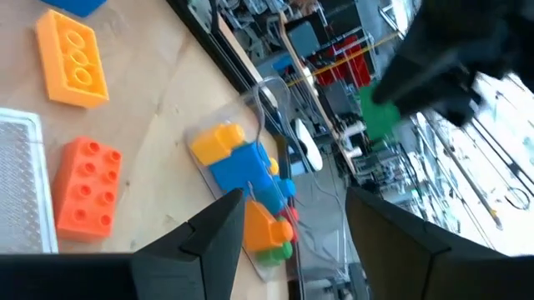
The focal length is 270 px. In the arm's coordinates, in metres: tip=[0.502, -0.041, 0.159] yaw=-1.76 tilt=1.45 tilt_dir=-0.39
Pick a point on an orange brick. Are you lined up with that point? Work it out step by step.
Orange brick: at (86, 182)
Spot straight below the gripper: (56, 296)
Error right in the image ≈ -0.035 m, ignoring height (the point only appears right of the landing spot because of the viewpoint)
Error up in the image ≈ 0.051 m
Image right, in the arm's axes = (cos(yaw), sin(yaw)) = (cos(-1.76), sin(-1.76)) = (-0.188, -0.982)
Image up, in the arm's axes = (-sin(yaw), cos(yaw)) = (0.982, -0.188)
Move = error right * image right + error up * image up = -0.035 * (-0.188, -0.982) + 0.051 * (0.982, -0.188) = (0.057, 0.025) m
Goal = tip + move = (0.502, -0.041) + (0.057, 0.025) = (0.559, -0.016) m
Distance to move = sqrt(0.057^2 + 0.025^2) = 0.062 m
Lined up (within 0.02 m)? 0.062 >= 0.02, so no
